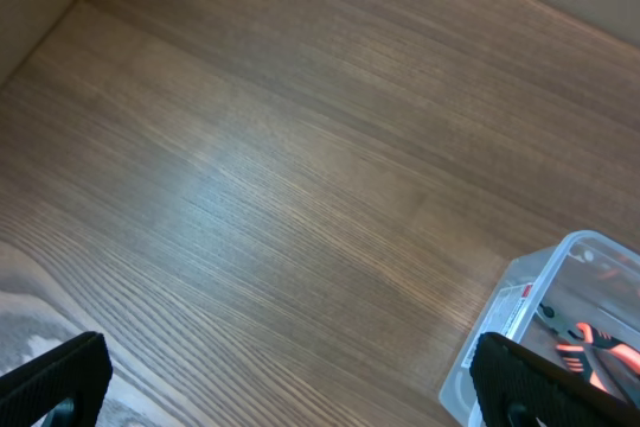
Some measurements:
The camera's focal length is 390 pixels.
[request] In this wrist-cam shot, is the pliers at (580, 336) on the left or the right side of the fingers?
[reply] Right
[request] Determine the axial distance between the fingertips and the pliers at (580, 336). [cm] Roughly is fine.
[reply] 20 cm
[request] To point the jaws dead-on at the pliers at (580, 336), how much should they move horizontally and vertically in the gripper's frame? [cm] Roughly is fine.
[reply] 27 cm to the right, then 19 cm down
